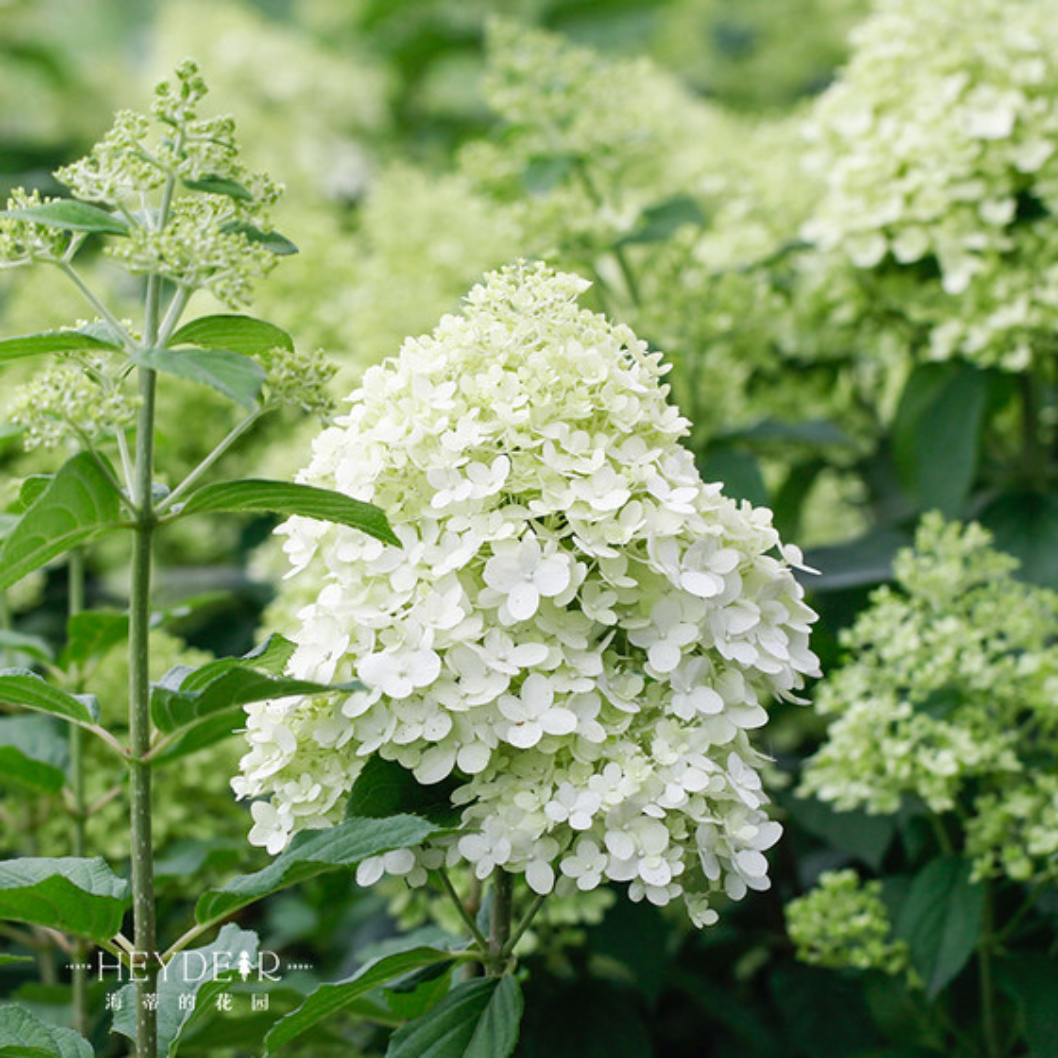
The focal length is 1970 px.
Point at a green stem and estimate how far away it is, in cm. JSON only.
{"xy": [80, 794], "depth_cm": 89.9}
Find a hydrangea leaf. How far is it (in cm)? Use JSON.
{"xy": [316, 858], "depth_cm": 62.5}
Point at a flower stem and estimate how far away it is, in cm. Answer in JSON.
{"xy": [140, 684], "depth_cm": 65.2}
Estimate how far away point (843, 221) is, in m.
1.079
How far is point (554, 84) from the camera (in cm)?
107.9
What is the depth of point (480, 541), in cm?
64.9
